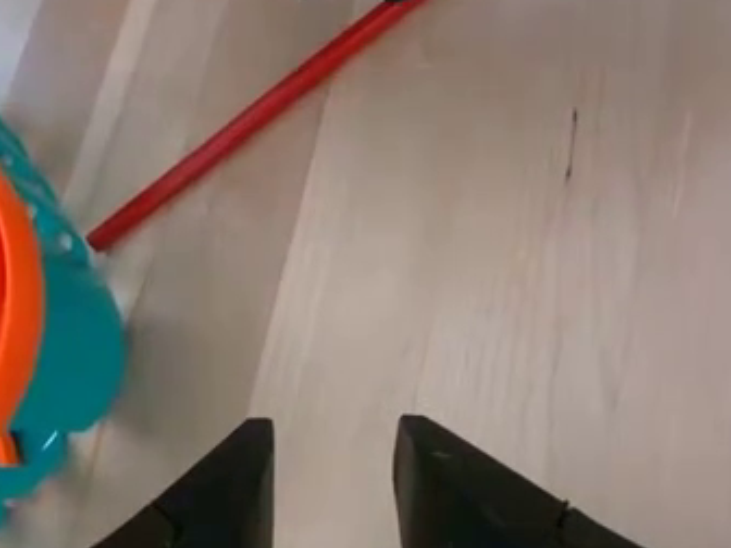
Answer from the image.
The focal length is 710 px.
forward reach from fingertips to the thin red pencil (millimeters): 141
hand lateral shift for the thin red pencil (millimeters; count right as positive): -28
